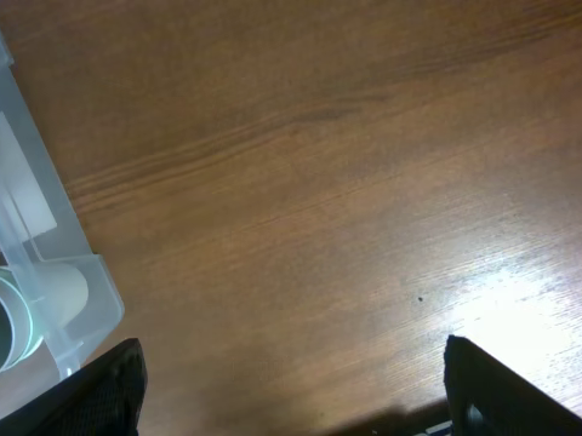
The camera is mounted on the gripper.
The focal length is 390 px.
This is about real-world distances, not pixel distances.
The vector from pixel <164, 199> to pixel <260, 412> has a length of 0.240 m.
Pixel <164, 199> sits 0.392 m from the camera.
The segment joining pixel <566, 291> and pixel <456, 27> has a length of 0.288 m.
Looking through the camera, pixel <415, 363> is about 0.403 m away.
